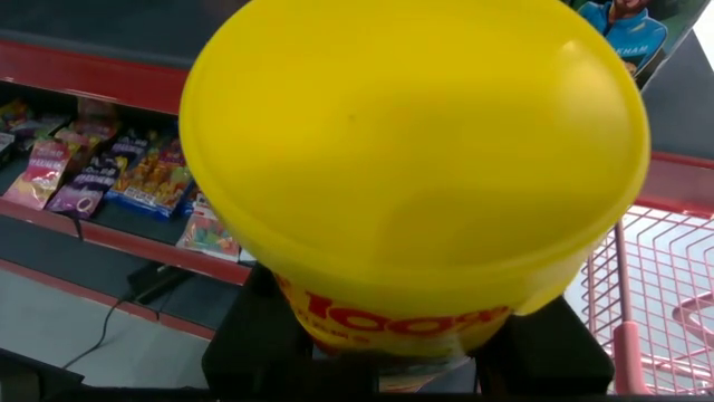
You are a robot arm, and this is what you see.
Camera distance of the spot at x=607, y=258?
around 452 mm
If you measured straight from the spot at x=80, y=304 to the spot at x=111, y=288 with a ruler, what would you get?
around 167 mm
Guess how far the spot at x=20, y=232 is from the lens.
around 1222 mm
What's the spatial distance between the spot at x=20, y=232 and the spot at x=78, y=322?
around 385 mm
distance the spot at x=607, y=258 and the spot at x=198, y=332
around 1033 mm
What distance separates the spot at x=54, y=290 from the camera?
around 1190 mm
